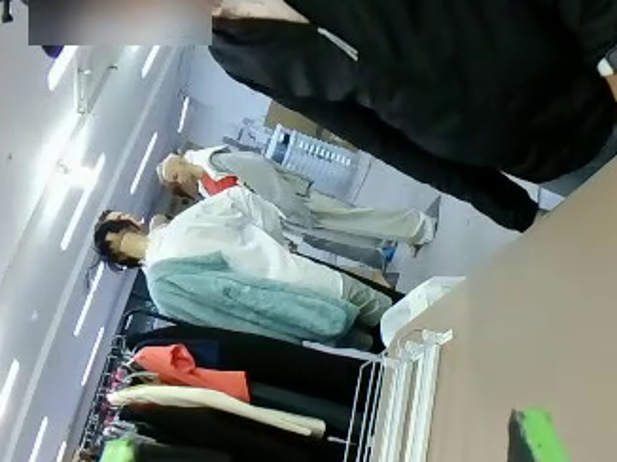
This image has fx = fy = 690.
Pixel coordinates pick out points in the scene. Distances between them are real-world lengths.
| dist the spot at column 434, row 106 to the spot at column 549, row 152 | 19 cm |
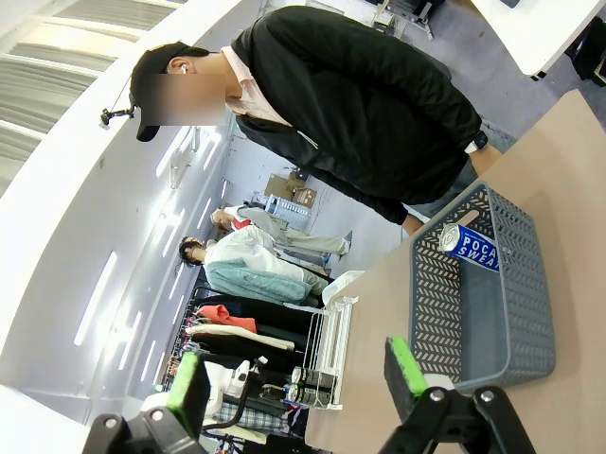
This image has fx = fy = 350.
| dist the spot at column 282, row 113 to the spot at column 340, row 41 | 21 cm |
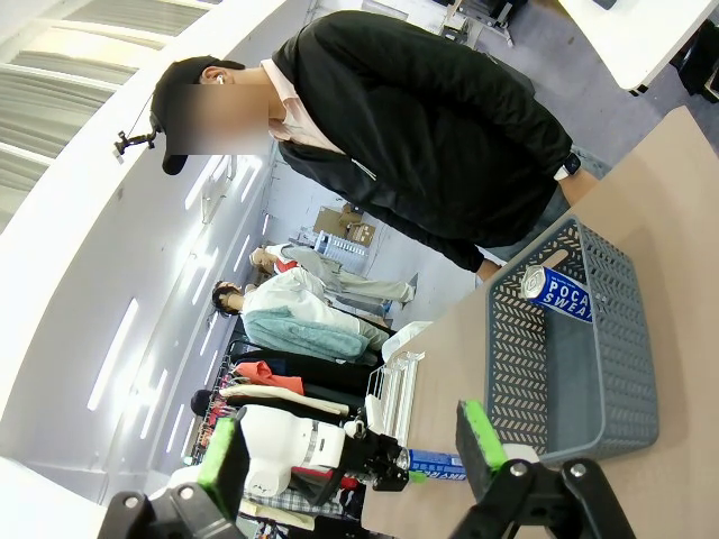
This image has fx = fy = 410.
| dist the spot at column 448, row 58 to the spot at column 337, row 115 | 23 cm |
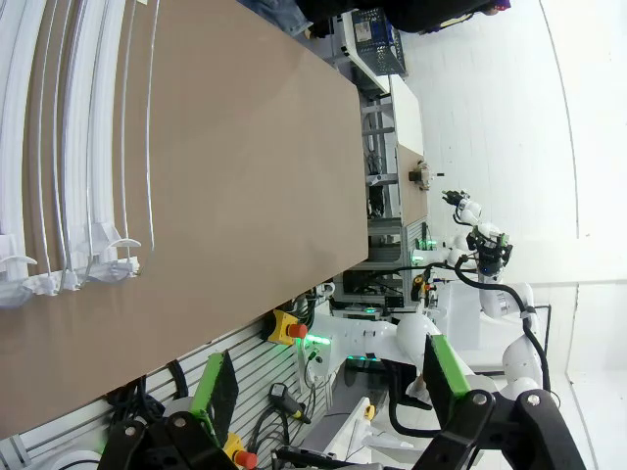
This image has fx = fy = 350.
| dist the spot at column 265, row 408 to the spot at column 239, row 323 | 42 cm |
